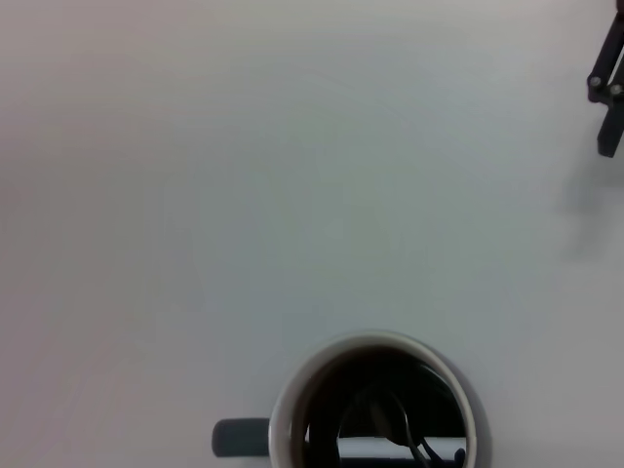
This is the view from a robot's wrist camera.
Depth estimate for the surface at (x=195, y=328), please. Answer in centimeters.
Looks like 35.6 cm.
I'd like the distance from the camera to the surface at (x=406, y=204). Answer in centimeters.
Close to 34.9 cm.
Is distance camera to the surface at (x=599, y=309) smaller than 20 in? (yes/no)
Yes
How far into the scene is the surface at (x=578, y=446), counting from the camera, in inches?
The depth is 11.2 in.
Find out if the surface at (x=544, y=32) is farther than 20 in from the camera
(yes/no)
No
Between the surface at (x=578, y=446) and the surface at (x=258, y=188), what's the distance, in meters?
Close to 0.226 m.
